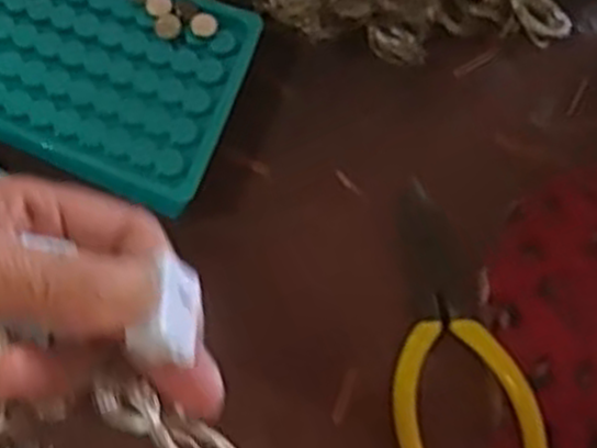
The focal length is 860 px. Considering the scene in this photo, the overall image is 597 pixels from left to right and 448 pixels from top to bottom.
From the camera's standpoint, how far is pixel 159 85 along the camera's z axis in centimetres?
35.9

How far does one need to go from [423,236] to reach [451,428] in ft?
0.25

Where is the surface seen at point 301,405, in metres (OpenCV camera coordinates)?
(-0.001, 0.070, 0.353)

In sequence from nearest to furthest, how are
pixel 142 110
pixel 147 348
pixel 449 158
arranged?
pixel 147 348 < pixel 142 110 < pixel 449 158

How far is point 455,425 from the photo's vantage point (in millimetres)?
355

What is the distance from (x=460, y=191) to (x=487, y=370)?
0.07 metres

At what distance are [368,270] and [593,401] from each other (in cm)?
9.3

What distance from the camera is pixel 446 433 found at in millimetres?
354

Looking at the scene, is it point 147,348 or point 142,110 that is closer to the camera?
point 147,348

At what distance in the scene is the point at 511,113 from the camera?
16.15 inches

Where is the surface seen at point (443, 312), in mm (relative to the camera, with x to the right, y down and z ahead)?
(55, 34, 369)

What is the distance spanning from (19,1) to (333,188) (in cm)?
16.1

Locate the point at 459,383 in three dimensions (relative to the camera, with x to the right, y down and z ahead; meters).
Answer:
(0.058, 0.060, 0.361)

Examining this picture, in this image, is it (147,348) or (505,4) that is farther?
(505,4)

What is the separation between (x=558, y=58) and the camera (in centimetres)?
42.2

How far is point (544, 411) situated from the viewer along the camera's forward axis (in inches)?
14.22

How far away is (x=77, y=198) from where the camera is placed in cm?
27.9

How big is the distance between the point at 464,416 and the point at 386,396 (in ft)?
0.09

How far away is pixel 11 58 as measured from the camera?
0.35m

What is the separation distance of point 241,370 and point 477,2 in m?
0.20

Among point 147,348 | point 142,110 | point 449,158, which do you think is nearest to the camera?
point 147,348

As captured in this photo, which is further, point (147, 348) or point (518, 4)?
point (518, 4)

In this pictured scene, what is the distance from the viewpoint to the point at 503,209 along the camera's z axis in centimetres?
38.8
